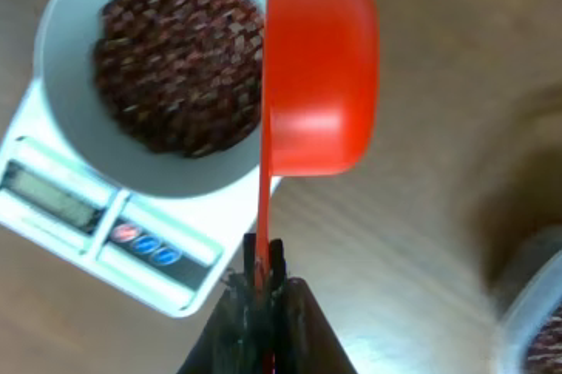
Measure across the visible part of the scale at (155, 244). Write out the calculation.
True size ≈ 15.4 cm
Edge pixels: (2, 144), (233, 251)
Size in pixels = √((233 - 2)² + (251 - 144)²) = 255 px
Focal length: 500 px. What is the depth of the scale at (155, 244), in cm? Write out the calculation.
Distance = focal length · true size / size in pixels = 500 · 15.4 / 255 = 30.2 cm
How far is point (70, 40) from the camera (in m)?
0.241
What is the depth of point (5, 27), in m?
0.309
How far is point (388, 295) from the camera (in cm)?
33.2
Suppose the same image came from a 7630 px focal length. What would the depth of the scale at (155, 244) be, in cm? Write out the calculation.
Distance = focal length · true size / size in pixels = 7630 · 15.4 / 255 = 460.8 cm
